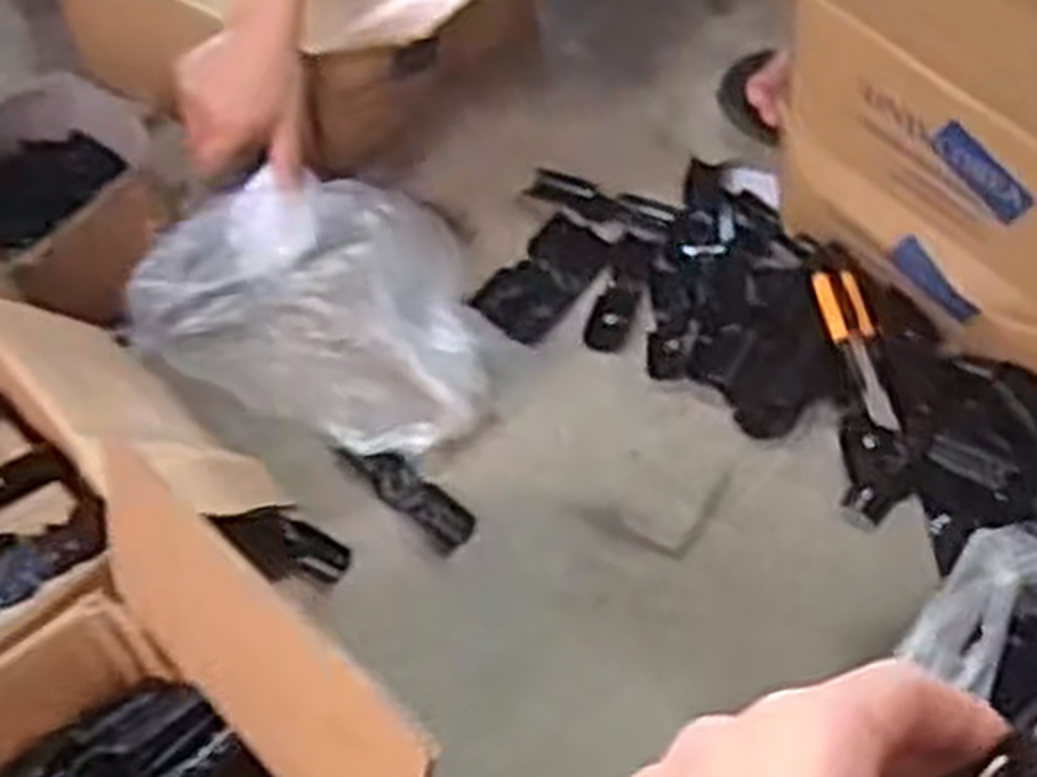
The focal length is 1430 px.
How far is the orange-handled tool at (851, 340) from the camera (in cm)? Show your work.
Opposite edges: (827, 270), (893, 432)
True size parallel to the image plane ≈ 13.0 cm
Size in the image = √((893 - 827)² + (432 - 270)²) = 175 px
Depth = focal length × true size / size in the image = 1430 × 13.0 / 175 = 106.2 cm
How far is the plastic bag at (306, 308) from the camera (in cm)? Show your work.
Opposite edges: (127, 334), (485, 337)
True size parallel to the image plane ≈ 27.9 cm
Size in the image = √((485 - 127)² + (337 - 334)²) = 358 px
Depth = focal length × true size / size in the image = 1430 × 27.9 / 358 = 111.4 cm
